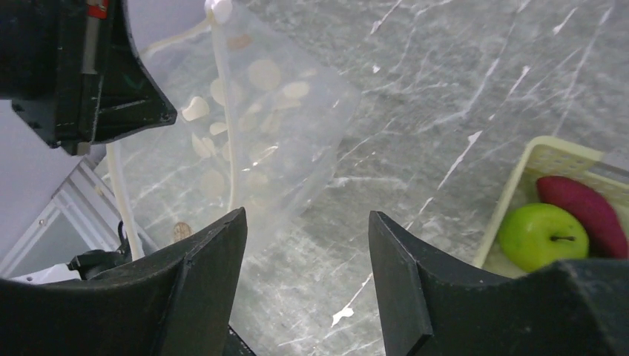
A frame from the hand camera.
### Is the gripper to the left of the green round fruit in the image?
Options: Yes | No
Yes

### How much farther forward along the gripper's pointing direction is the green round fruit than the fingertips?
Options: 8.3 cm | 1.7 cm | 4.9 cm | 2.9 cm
8.3 cm

